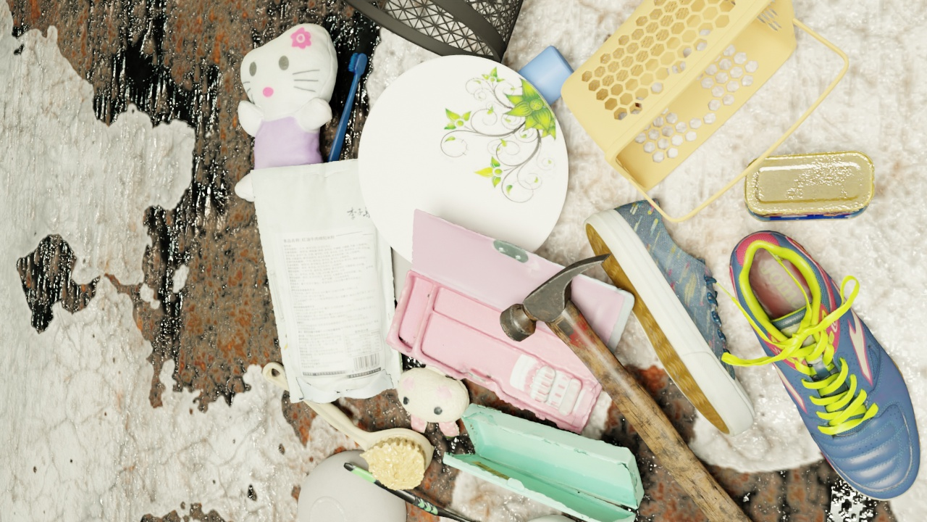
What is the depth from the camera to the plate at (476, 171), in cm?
69.9
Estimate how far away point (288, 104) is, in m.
0.762
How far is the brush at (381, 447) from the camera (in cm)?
78.8
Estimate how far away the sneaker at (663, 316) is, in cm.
60.6
